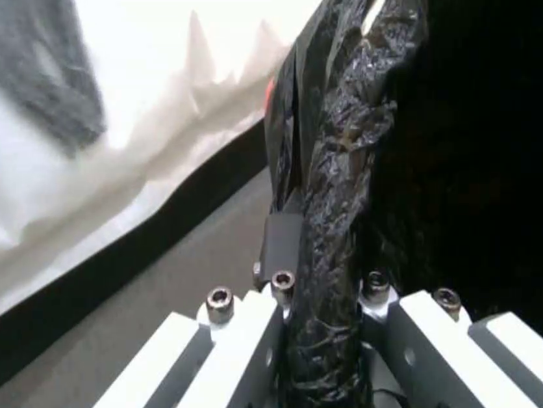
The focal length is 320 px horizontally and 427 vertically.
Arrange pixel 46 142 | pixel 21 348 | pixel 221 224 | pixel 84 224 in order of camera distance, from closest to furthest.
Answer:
pixel 46 142 < pixel 84 224 < pixel 21 348 < pixel 221 224

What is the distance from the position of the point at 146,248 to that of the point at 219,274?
0.133 m

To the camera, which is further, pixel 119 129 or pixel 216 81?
pixel 216 81

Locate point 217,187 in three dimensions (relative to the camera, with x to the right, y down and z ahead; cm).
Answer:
(-7.6, -1.8, 45.3)

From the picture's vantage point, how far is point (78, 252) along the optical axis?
0.897 ft

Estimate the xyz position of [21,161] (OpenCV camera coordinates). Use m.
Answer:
(-0.165, -0.021, 0.214)

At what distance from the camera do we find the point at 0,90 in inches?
7.89

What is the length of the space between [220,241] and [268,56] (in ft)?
0.687

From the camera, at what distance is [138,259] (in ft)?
1.259

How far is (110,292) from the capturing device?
0.369 meters

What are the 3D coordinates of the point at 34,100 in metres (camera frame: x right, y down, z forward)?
(-0.156, -0.051, 0.212)

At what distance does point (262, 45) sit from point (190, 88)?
0.110 m

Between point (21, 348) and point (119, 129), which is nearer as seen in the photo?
point (119, 129)

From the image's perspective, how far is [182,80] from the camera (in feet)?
0.984

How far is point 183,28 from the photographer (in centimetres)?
29.0

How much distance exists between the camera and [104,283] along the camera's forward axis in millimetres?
357

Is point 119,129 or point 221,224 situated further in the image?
point 221,224

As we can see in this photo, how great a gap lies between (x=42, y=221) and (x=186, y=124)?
0.138 meters

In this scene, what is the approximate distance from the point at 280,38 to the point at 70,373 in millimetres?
383

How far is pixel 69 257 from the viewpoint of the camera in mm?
268

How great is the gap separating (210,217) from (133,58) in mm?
228

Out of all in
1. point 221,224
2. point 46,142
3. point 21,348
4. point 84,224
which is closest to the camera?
point 46,142

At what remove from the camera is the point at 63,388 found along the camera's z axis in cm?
36.5
